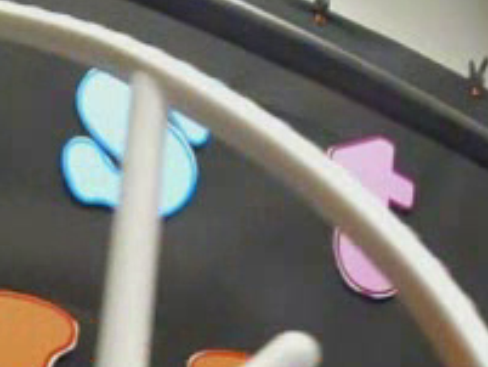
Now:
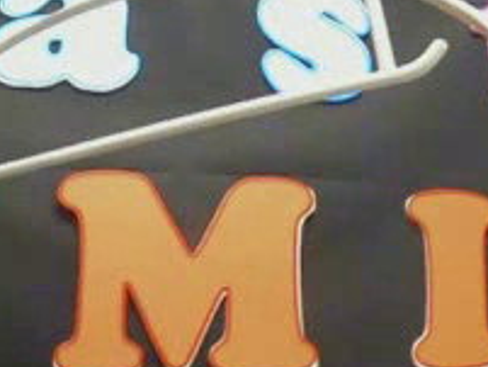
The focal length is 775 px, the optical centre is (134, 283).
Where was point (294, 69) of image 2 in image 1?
[99, 165]
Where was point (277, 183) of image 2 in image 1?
[35, 304]
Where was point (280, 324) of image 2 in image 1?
out of view
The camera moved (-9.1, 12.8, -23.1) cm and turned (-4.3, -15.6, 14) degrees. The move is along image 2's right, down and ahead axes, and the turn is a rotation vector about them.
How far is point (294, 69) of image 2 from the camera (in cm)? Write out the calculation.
Same point in image 1: (99, 165)
Lens distortion: too large to triangulate
Estimated depth ≈ 128.5 cm
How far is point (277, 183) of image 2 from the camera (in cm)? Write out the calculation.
Same point in image 1: (35, 304)
Lens distortion: too large to triangulate
Estimated depth ≈ 122.3 cm
